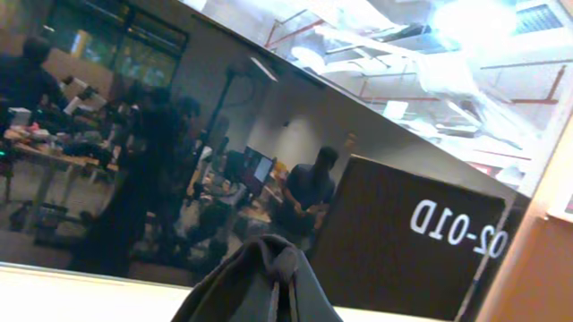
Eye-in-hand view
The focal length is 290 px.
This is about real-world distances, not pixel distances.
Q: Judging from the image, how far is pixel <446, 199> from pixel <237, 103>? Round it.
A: Around 50 cm
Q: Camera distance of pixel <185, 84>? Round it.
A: Around 43 cm
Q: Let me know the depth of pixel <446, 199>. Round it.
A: Around 64 cm
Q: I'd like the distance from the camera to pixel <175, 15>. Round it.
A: Around 40 cm
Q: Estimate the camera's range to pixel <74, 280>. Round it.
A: Around 42 cm
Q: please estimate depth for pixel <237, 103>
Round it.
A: Around 46 cm
